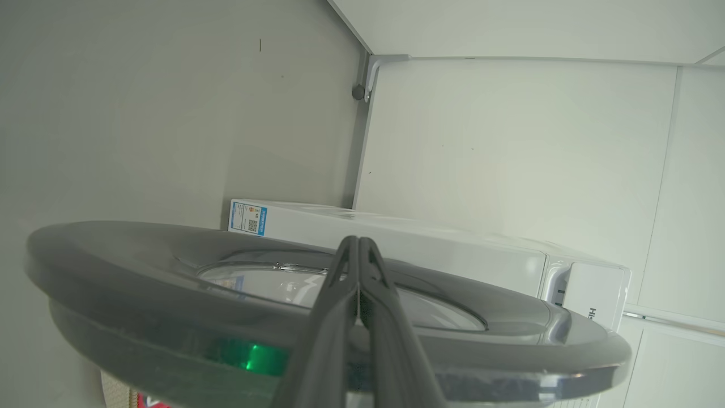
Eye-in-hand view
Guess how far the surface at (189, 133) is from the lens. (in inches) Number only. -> 20.8
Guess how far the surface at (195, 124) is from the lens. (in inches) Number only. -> 21.0
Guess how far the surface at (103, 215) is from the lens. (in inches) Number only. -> 16.7
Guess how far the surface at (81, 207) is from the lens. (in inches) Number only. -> 15.6
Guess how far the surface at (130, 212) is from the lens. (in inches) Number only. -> 18.2
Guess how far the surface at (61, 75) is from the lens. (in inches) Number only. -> 13.7
